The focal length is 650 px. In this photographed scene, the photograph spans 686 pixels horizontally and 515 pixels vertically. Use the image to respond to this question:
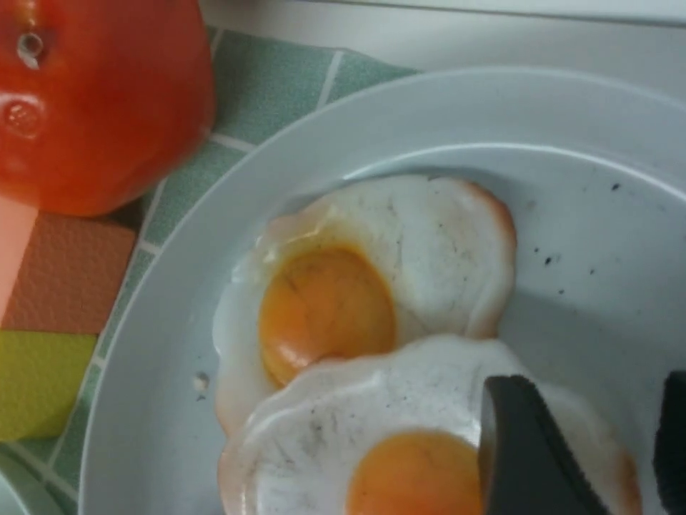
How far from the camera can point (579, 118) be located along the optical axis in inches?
5.67

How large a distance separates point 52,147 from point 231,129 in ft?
0.18

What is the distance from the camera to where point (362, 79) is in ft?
0.57

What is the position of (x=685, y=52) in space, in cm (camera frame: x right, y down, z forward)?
(7.2, -4.3, 13.8)

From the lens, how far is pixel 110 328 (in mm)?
214

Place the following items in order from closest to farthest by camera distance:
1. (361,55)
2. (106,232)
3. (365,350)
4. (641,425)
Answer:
(641,425) < (365,350) < (361,55) < (106,232)

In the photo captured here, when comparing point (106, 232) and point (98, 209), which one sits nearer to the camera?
point (98, 209)

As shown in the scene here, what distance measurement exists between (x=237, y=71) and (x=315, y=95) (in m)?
0.03

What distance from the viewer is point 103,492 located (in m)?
0.18

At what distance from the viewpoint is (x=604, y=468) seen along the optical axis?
0.406 ft

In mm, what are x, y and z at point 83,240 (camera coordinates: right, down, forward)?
(-81, -5, 202)

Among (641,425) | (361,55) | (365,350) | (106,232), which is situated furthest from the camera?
(106,232)

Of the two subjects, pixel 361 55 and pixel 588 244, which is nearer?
pixel 588 244

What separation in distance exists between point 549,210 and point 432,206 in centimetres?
2.7

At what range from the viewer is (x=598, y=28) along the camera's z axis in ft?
0.48

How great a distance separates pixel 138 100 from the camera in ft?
0.54

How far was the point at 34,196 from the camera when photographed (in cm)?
17.5

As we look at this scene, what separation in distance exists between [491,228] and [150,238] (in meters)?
0.11

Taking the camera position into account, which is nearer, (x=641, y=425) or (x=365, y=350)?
(x=641, y=425)

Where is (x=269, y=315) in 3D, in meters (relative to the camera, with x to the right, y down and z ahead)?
(-0.019, 0.015, 0.169)

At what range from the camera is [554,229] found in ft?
0.48

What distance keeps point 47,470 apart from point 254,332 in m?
0.09

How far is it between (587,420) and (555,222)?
0.04 m
